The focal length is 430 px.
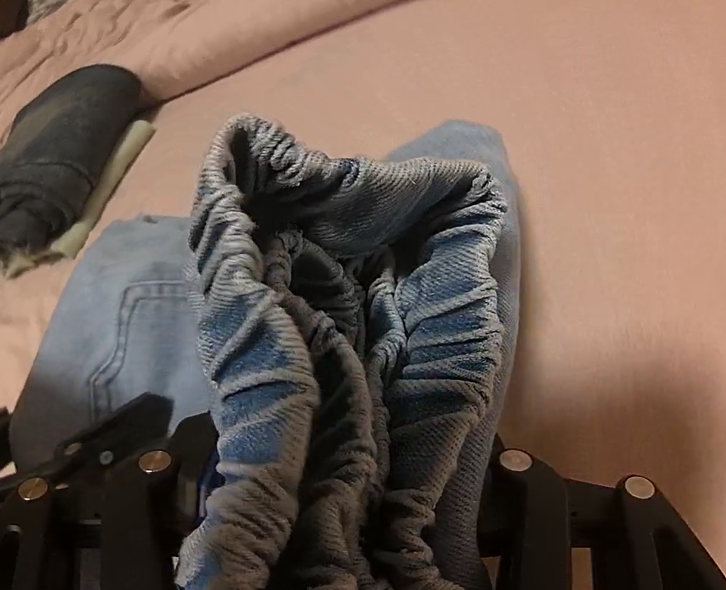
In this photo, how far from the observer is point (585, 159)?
160 millimetres

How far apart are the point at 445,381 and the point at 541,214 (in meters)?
0.10

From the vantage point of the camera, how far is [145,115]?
450 mm

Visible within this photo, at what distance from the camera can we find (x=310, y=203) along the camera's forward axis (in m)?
0.09

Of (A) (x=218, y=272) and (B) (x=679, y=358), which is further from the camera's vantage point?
(B) (x=679, y=358)

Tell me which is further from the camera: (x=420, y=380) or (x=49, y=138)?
(x=49, y=138)

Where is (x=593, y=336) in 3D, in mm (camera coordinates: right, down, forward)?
(73, 14, 124)

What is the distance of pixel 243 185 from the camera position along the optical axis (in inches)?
3.56

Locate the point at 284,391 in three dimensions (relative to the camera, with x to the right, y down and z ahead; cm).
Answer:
(-1.4, 1.8, 7.6)

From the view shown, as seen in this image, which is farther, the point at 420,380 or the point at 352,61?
the point at 352,61

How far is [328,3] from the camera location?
32.6cm

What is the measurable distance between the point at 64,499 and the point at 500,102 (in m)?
0.23

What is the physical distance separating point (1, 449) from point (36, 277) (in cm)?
31.0

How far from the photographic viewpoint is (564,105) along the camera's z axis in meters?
0.18

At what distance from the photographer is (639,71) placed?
168mm

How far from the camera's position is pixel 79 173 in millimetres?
333

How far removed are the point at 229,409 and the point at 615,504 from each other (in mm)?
77

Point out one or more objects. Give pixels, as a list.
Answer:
- gathered elastic waistband (342,321)
